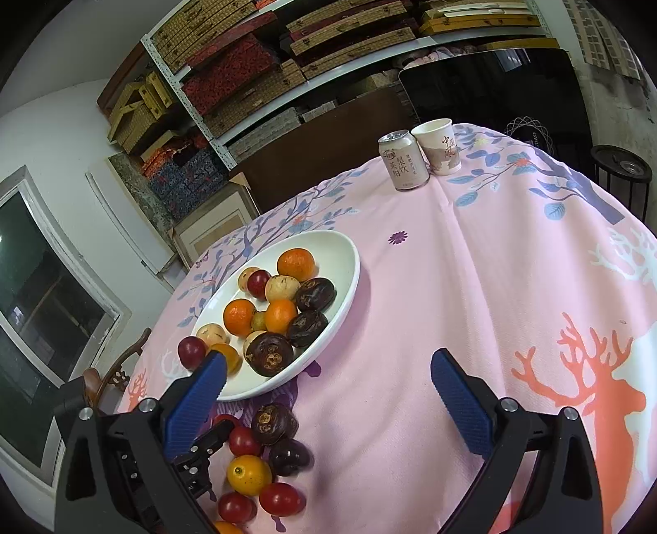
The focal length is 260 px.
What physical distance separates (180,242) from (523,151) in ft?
5.35

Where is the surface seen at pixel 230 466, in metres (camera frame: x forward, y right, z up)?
(0.139, -0.076, -0.151)

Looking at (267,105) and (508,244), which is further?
(267,105)

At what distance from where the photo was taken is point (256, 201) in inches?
48.01

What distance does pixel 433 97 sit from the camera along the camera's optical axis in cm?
78.5

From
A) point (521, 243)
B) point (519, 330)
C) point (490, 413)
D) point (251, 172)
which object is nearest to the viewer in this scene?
point (490, 413)

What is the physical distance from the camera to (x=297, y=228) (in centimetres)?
48.7

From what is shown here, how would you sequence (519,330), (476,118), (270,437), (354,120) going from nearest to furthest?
(519,330), (270,437), (476,118), (354,120)

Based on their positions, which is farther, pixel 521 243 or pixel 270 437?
pixel 521 243

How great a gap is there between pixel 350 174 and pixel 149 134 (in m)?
1.43

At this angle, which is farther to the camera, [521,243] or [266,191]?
[266,191]

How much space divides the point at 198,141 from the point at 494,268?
1612 mm

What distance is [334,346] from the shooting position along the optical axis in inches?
9.14

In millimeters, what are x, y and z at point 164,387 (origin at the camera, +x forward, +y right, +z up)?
(311, -264, -188)

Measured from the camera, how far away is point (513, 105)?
715 millimetres

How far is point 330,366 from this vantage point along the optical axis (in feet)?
0.71

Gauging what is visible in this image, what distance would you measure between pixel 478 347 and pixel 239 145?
1.32 meters

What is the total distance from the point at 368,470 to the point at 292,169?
1.18 m

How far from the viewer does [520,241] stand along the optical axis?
0.19m

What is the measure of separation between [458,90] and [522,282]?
99.3 centimetres

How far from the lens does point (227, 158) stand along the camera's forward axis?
1.17 meters

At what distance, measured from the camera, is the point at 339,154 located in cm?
107.3

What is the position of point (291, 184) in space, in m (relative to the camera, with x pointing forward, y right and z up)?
(1.165, -0.174, 0.394)
